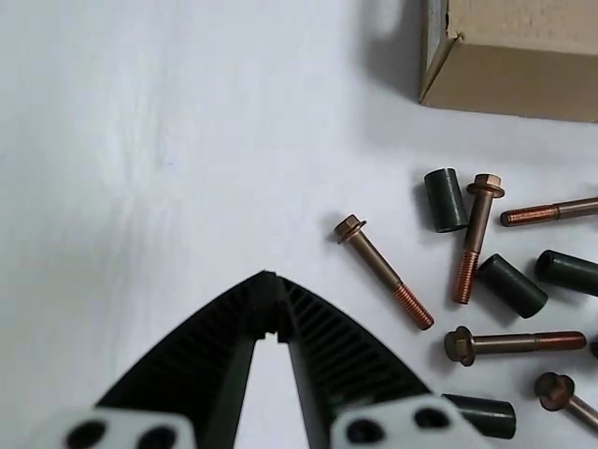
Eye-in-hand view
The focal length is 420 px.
**Tell me if pixel (497,278) is nearer to the camera than 50 cm. (Y/N)**
Y

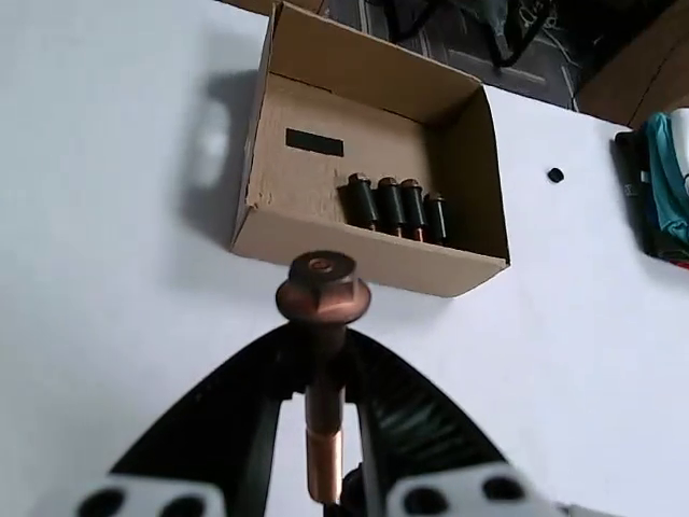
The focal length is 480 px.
**Tell me if pixel (58,157) is nearer to the camera than 71 cm. (Y/N)**
Y

